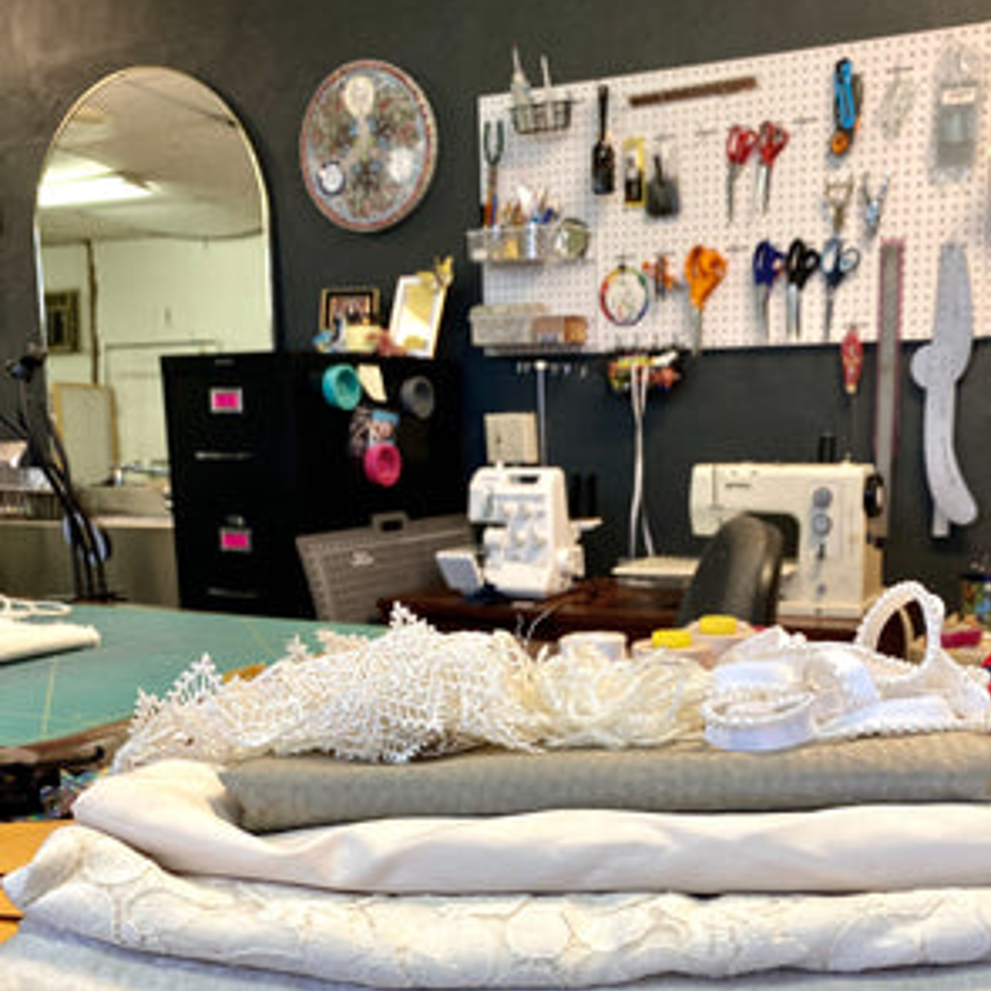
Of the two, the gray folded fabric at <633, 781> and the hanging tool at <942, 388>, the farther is the hanging tool.
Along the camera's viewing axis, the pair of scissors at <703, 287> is 10 ft out.
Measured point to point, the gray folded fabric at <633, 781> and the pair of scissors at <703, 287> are 7 ft apart.
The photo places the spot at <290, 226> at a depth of 11 ft.
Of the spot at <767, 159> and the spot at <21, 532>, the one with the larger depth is the spot at <21, 532>.
